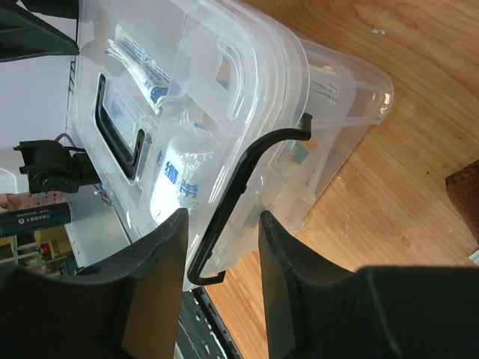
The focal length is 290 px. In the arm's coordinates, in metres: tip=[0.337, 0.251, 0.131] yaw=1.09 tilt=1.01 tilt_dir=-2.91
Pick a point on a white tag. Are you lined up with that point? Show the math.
White tag: pixel (474, 257)
Where the gripper would land if lowered straight down: (224, 215)
Gap right in the picture ≈ 0.091 m
Gap up in the picture ≈ -0.030 m
Picture right, in the arm's axes = (cos(yaw), sin(yaw)) = (cos(1.09), sin(1.09)) = (0.462, 0.887)
Picture up, in the arm's axes = (-sin(yaw), cos(yaw)) = (-0.887, 0.462)
Move = gap right · picture right + gap up · picture up = 0.091 · (0.462, 0.887) + (-0.030) · (-0.887, 0.462) = (0.069, 0.067) m
Goal = tip + move = (0.337, 0.251) + (0.069, 0.067) = (0.406, 0.318) m
Length of the move = √(0.069² + 0.067²) = 0.096 m
Lined up (within 0.02 m)? 0.096 ≥ 0.02, so no
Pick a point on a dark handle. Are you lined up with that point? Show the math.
Dark handle: pixel (250, 158)
Where the gripper would land if lowered straight down: (224, 215)
Gap right in the picture ≈ 0.029 m
Gap up in the picture ≈ 0.032 m
Picture right, in the arm's axes = (cos(yaw), sin(yaw)) = (cos(1.09), sin(1.09)) = (0.462, 0.887)
Picture up, in the arm's axes = (-sin(yaw), cos(yaw)) = (-0.887, 0.462)
Move = gap right · picture right + gap up · picture up = 0.029 · (0.462, 0.887) + 0.032 · (-0.887, 0.462) = (-0.015, 0.041) m
Goal = tip + move = (0.337, 0.251) + (-0.015, 0.041) = (0.322, 0.292) m
Length of the move = √((-0.015)² + 0.041²) = 0.044 m
Lined up (within 0.02 m)? 0.044 ≥ 0.02, so no
